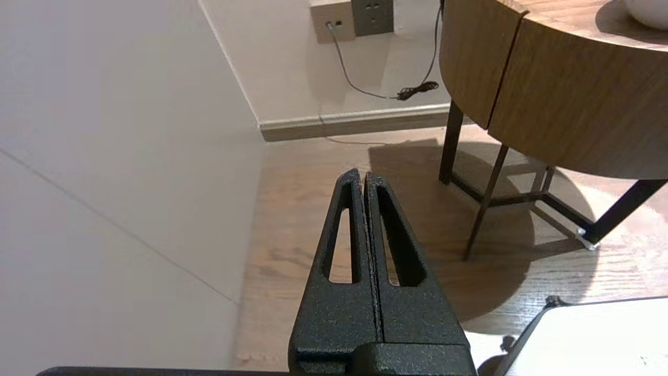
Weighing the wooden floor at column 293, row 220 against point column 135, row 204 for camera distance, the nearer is point column 135, row 204.
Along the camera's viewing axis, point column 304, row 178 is 41.1 inches out.
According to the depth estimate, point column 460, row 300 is 30.0 inches from the camera.
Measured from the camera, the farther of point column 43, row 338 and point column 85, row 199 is point column 85, row 199.
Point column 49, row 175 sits 15.1 inches from the camera.
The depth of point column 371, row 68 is 35.2 inches.
